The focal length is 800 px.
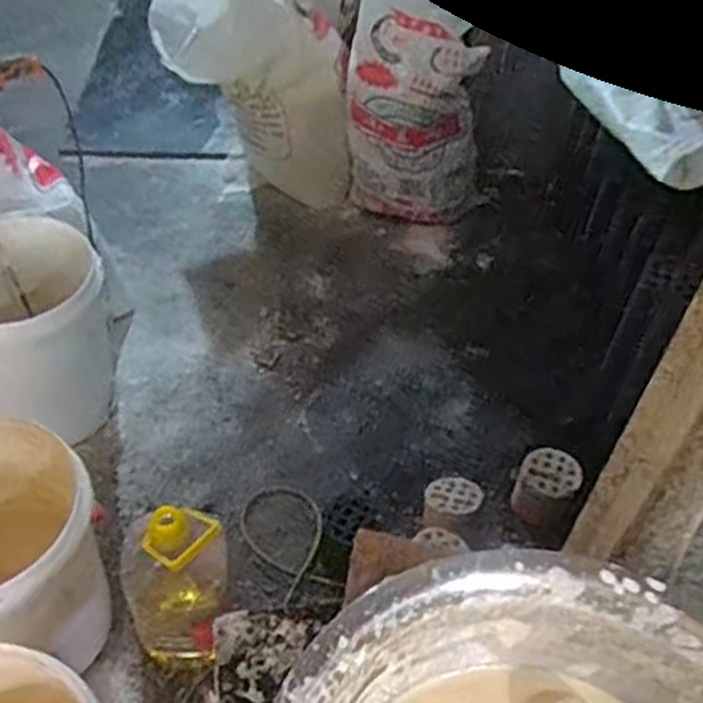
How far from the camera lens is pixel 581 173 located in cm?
181.6

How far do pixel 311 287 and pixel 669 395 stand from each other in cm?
115.3

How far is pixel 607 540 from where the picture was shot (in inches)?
35.30

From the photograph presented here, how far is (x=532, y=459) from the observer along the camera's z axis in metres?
1.402

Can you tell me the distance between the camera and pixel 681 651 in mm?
624

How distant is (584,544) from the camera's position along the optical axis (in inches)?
36.50

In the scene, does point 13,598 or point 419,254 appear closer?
point 13,598

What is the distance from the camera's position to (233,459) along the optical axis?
1.490 metres

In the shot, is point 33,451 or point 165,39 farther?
point 165,39

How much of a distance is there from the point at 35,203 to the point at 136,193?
0.506 m

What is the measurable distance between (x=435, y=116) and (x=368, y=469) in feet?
2.574

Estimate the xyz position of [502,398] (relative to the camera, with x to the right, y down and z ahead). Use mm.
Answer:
(312, 98, 1692)

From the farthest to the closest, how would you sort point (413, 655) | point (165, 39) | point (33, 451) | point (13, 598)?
point (165, 39) > point (33, 451) > point (13, 598) > point (413, 655)

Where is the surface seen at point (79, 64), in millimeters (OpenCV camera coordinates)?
(-769, -807, 2272)

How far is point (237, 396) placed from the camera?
1.605 metres

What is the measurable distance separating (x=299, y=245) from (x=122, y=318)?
48.2 centimetres

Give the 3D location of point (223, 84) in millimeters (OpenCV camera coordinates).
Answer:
(-284, -586, 1798)

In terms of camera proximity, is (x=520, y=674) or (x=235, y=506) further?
(x=235, y=506)

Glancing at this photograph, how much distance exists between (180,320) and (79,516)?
2.494ft

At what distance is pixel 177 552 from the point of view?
3.409 ft

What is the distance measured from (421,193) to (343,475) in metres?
0.745

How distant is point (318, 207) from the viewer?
1.964 m

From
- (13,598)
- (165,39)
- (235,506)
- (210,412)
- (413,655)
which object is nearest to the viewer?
(413,655)
